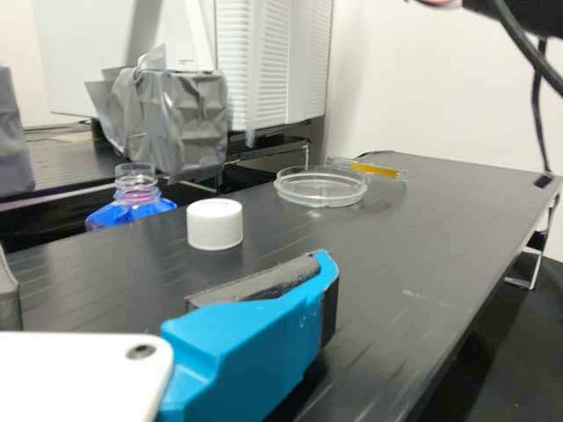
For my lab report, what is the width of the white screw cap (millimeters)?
39 mm

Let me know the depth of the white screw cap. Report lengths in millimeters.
260 mm

